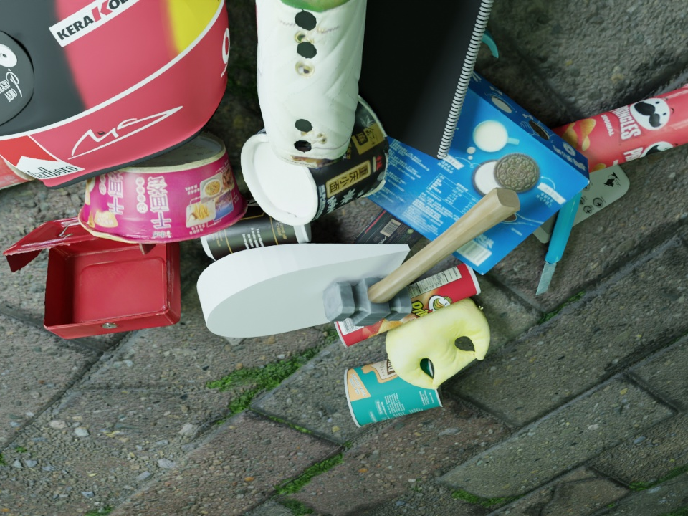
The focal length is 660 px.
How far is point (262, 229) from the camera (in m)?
0.806
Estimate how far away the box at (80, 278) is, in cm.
82.2
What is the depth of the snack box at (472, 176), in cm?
77.7
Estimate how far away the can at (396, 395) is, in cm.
110.4
